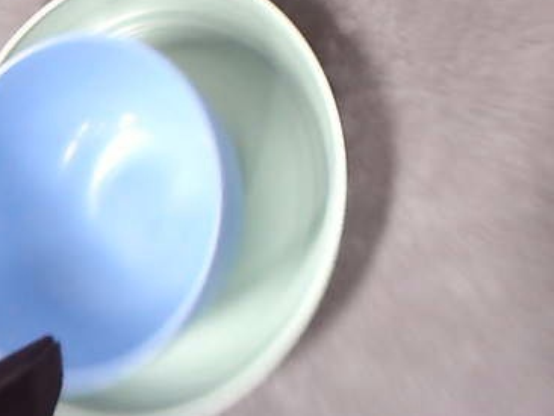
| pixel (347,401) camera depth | 269 millimetres. |
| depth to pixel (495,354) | 248 millimetres. |
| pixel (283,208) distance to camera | 282 millimetres. |
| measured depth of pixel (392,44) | 277 millimetres. |
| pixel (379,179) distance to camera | 273 millimetres. |
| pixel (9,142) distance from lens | 300 millimetres. |
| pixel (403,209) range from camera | 268 millimetres. |
